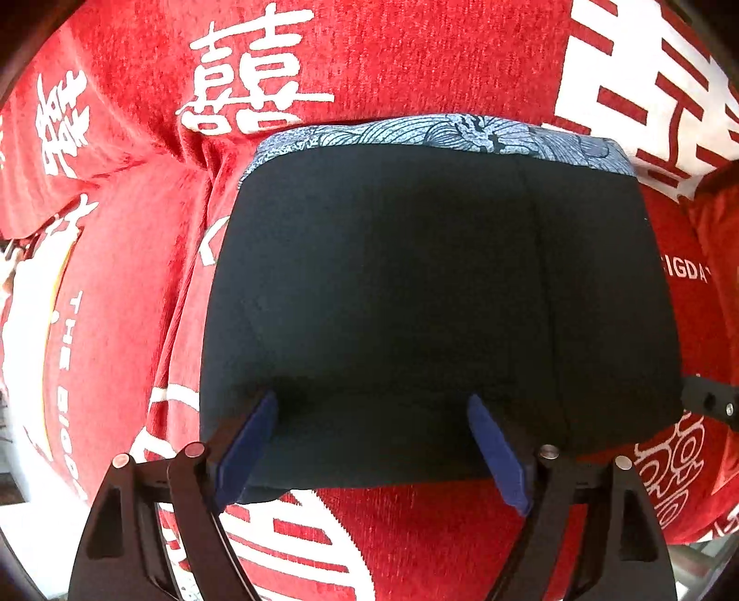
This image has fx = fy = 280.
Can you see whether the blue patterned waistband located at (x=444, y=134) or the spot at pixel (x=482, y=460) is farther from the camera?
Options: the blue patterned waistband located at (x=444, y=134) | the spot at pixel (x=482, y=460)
the blue patterned waistband located at (x=444, y=134)

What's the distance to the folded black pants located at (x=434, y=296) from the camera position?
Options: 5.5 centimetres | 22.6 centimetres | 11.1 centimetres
11.1 centimetres

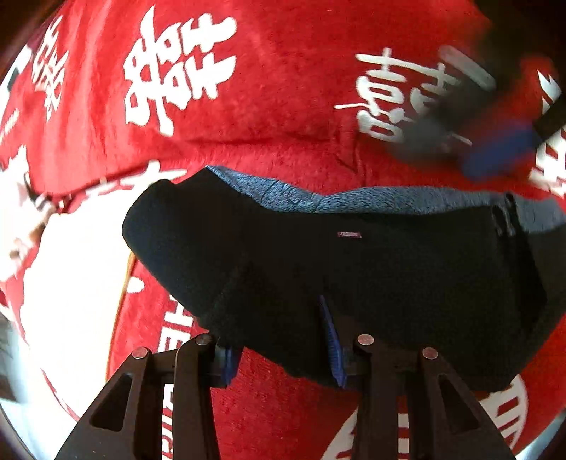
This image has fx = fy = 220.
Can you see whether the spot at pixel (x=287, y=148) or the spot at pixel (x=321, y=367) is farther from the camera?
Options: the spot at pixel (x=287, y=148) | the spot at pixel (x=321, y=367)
the spot at pixel (x=287, y=148)

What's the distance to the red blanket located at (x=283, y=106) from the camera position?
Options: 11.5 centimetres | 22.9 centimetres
22.9 centimetres

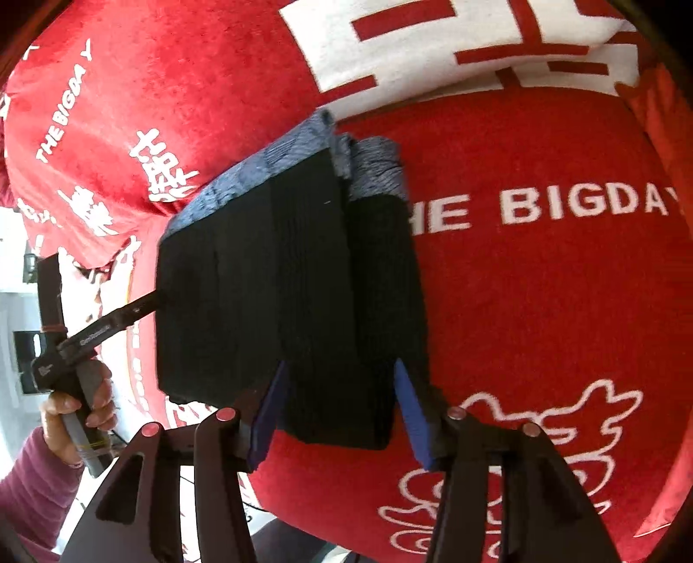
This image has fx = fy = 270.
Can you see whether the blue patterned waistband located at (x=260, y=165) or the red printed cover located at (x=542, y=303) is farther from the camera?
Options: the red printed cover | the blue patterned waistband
the blue patterned waistband

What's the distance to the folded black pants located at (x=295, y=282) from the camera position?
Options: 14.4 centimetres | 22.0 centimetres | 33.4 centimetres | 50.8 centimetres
14.4 centimetres

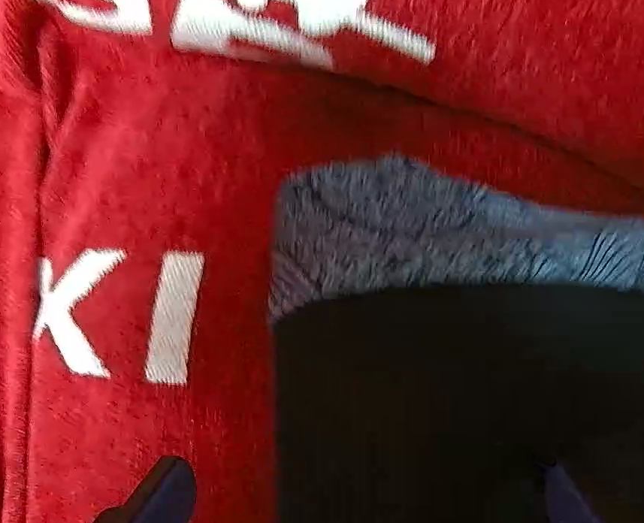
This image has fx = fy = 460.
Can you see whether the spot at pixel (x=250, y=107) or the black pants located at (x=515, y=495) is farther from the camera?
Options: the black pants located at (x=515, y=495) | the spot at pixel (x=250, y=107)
the spot at pixel (x=250, y=107)

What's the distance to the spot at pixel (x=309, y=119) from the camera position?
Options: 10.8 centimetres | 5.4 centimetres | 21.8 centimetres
21.8 centimetres

